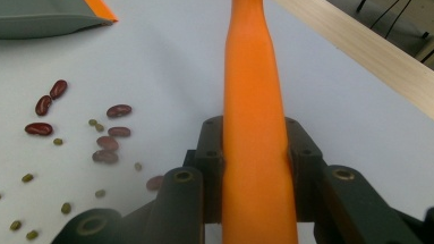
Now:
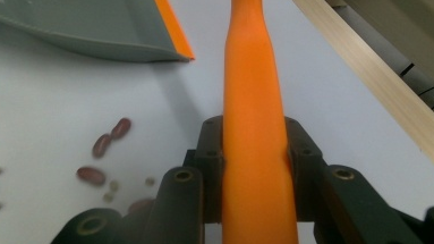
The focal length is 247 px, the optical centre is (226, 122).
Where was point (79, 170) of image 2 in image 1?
[27, 127]
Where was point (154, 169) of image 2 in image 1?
[96, 113]
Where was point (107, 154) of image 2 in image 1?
[50, 111]
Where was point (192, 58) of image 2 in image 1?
[114, 20]
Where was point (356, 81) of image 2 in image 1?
[274, 6]
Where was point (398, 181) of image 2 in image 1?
[318, 75]
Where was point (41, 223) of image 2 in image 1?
[3, 172]
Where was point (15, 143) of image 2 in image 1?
out of view
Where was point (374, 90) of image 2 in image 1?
[297, 12]
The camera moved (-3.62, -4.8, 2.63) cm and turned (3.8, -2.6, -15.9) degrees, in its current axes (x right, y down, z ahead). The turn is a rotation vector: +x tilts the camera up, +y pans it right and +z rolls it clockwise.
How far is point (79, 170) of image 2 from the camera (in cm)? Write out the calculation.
Same point in image 1: (27, 127)
Lens distortion: small
Corrected for the turn = (27, 127) rotated by (-3.8, 2.6, 15.9) degrees = (49, 92)
Parallax in y = 92 - 170 = -78 px
Pixels from centre = 92 - 122 = -30 px
Depth = (focal length · move down - pixels from centre · move ahead) / parallax = (247 · (-4.8) - (-30) · 2.63) / (-78) = (-1185.6 - (-78.9)) / (-78) = -1106.7 / (-78) = 14.2 cm
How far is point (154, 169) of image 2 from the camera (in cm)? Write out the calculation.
Same point in image 1: (96, 113)
Lens distortion: small
Corrected for the turn = (96, 113) rotated by (-3.8, 2.6, 15.9) degrees = (115, 96)
Parallax in y = 96 - 169 = -73 px
Pixels from centre = 96 - 122 = -26 px
Depth = (focal length · move down - pixels from centre · move ahead) / parallax = (247 · (-4.8) - (-26) · 2.63) / (-73) = (-1185.6 - (-68.38)) / (-73) = -1117.22 / (-73) = 15.3 cm
